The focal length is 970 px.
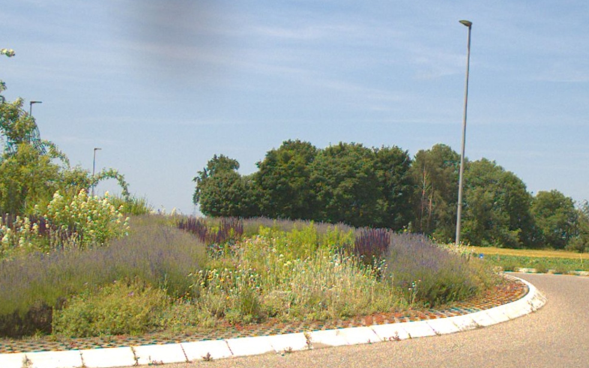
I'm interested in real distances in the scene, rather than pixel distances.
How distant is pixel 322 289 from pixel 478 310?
2.20 metres

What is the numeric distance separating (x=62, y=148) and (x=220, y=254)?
16.9 ft

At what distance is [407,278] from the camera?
1373 cm

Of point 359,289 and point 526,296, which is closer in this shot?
point 359,289

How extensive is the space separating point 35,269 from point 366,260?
6.12 m

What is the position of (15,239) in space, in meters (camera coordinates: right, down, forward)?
(-4.02, 0.78, 14.27)

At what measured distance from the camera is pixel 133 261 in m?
12.0

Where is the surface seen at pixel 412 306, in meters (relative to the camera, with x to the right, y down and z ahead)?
(1.64, 1.62, 13.34)

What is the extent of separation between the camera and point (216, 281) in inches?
476

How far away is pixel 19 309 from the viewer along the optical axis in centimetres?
1028

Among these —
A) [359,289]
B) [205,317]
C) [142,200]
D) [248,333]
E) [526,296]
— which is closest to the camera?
[248,333]

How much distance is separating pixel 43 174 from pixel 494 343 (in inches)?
404

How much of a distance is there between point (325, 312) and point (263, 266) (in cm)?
210

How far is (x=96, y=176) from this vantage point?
19.0 meters

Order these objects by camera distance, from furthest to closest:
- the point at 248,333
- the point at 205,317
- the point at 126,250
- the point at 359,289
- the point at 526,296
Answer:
the point at 526,296 > the point at 359,289 > the point at 126,250 > the point at 205,317 > the point at 248,333

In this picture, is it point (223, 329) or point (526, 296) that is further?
point (526, 296)

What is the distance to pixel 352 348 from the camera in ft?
34.7

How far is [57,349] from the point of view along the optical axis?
966cm

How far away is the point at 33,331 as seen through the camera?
1049 centimetres

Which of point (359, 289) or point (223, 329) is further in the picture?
point (359, 289)

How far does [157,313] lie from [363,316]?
2707 mm

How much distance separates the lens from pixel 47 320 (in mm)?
10468

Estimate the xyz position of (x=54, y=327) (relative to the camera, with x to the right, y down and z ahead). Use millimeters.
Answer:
(-2617, 1497, 10744)
